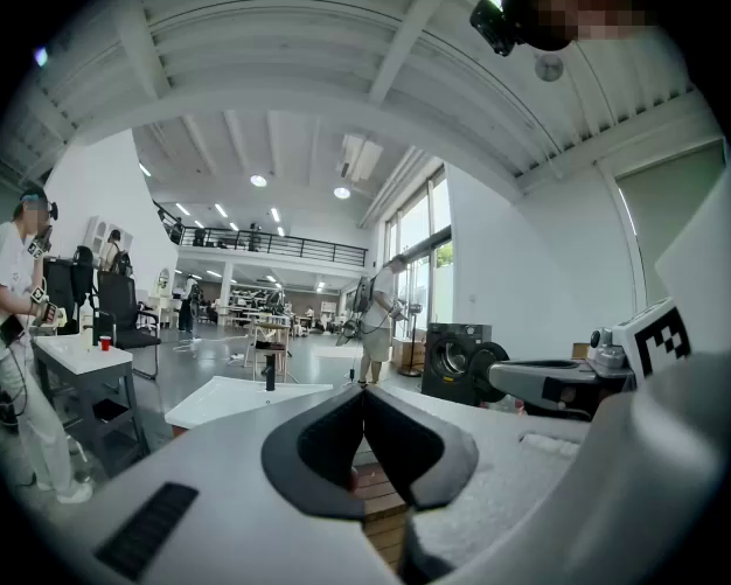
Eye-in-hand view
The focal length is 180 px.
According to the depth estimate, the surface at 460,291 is 8.3 feet from the camera.
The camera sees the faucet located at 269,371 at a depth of 2.2 feet.
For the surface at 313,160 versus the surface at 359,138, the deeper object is the surface at 313,160.
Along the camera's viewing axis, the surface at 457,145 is 4.0 feet out.
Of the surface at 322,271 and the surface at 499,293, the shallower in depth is the surface at 499,293.
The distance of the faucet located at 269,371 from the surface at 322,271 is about 18.3 feet.
